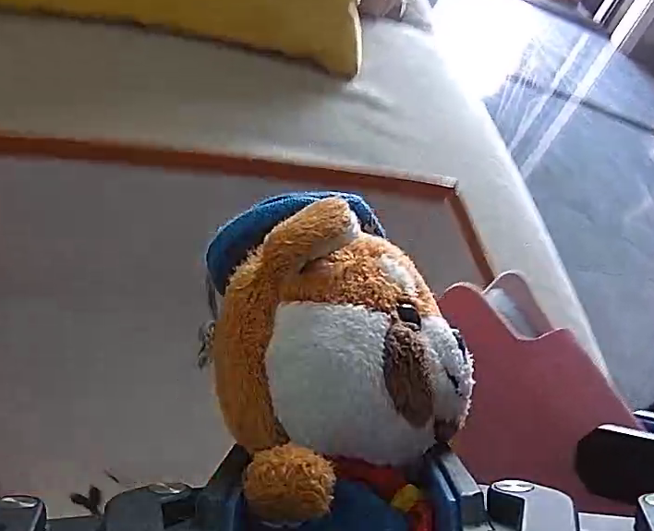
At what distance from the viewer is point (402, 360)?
12.6 cm

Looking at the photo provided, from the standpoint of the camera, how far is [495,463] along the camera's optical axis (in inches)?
7.20

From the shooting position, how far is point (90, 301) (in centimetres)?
31.8

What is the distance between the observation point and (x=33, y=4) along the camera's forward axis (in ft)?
1.70

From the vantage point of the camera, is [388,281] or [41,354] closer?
[388,281]

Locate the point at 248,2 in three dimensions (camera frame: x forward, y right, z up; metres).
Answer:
(0.556, -0.068, 0.225)

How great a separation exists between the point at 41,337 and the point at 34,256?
38 mm

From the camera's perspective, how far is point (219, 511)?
101mm

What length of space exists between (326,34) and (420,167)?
5.98 inches

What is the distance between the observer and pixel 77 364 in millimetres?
297

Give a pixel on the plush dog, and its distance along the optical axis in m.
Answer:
(342, 362), 0.123 m

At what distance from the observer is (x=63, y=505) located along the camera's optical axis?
9.85 inches

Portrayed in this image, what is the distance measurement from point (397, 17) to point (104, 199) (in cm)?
53.0

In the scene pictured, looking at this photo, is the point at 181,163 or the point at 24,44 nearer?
the point at 181,163

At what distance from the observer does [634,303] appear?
126.5 cm

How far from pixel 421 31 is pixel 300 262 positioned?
2.076 feet

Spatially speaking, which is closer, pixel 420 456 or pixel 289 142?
pixel 420 456

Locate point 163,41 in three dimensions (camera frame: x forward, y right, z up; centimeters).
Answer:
(53.8, -13.5, 18.6)
